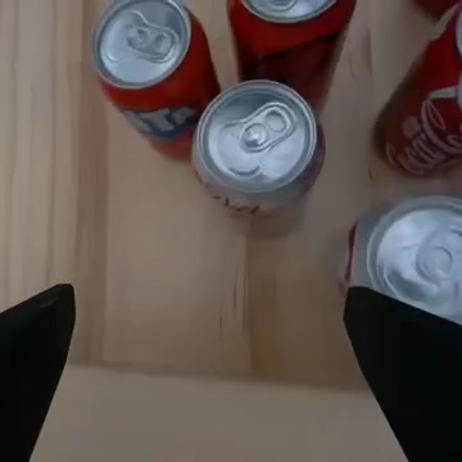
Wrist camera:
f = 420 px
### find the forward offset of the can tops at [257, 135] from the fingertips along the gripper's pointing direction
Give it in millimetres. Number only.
101

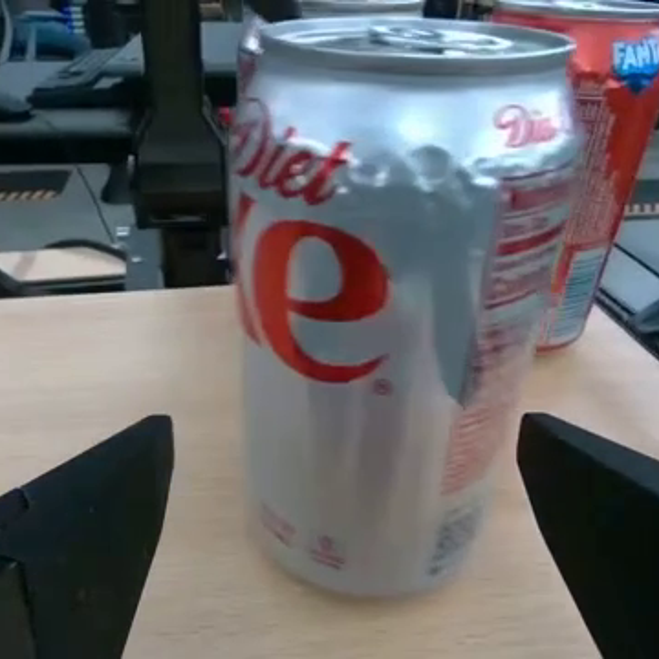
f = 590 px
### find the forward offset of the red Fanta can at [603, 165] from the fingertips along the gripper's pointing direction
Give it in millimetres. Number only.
98

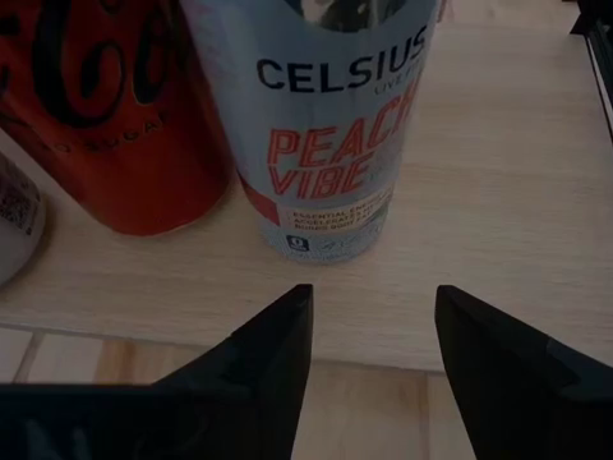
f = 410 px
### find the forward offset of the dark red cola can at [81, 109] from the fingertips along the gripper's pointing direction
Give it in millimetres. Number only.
15

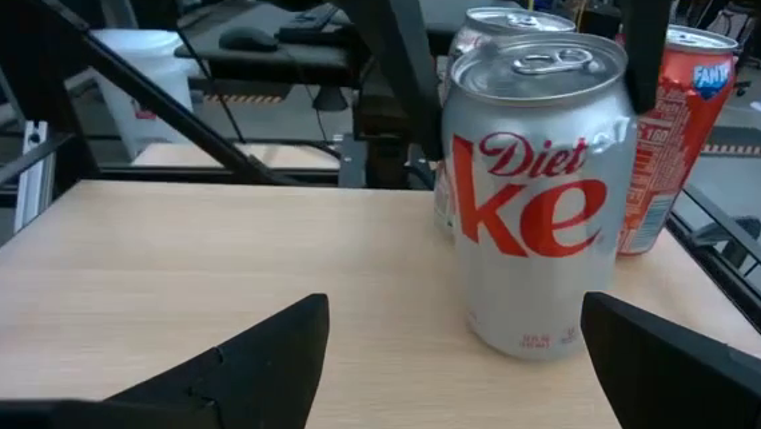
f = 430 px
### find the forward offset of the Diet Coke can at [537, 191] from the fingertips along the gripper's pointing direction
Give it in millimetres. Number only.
31

